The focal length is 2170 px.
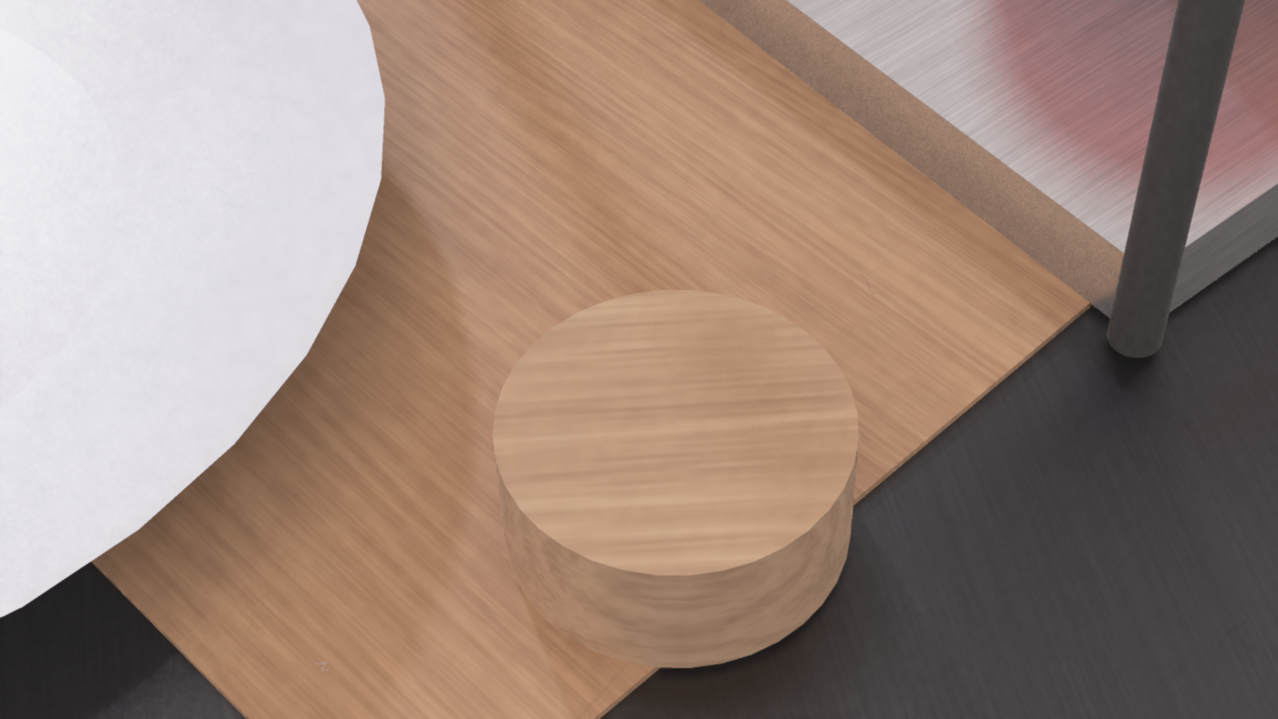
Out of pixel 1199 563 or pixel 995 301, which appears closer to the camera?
pixel 1199 563

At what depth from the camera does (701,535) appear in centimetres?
28.1

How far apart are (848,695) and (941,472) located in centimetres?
4.1

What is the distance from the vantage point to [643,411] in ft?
0.966

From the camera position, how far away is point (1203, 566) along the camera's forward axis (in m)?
0.304

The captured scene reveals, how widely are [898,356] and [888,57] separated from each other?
0.174 ft

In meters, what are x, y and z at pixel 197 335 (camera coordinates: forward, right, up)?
(0.316, -0.064, 0.004)

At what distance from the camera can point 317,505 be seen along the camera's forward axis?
0.312m

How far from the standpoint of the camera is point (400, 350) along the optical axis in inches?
13.04

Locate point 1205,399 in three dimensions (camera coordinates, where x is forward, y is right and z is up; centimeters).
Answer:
(32.3, 8.4, -0.6)

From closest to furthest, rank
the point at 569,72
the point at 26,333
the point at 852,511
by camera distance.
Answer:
the point at 852,511, the point at 26,333, the point at 569,72

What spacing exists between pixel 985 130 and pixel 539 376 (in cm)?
8.7

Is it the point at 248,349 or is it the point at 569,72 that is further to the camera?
the point at 569,72

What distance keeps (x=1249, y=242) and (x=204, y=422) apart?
16.1 cm

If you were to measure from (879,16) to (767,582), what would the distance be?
11.5 cm

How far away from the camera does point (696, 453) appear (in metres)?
0.290

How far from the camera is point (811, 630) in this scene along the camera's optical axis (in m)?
0.298

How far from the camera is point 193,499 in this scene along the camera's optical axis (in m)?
0.314

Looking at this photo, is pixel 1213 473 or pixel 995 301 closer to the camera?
pixel 1213 473

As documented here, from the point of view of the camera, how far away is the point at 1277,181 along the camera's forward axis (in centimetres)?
33.0

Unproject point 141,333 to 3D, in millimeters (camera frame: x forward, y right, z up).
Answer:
(322, -74, 4)

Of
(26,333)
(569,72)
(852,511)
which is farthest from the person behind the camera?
(569,72)

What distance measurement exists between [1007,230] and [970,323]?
0.019 meters
